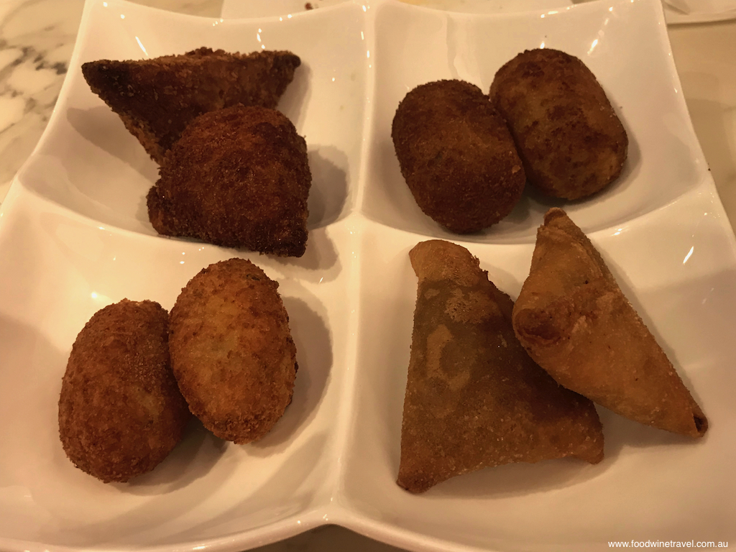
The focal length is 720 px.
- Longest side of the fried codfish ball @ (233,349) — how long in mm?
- Around 57 millimeters.
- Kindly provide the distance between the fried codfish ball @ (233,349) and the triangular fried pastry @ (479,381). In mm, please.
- Around 76 millimeters.
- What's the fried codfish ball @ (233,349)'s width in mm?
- Around 38 millimeters.
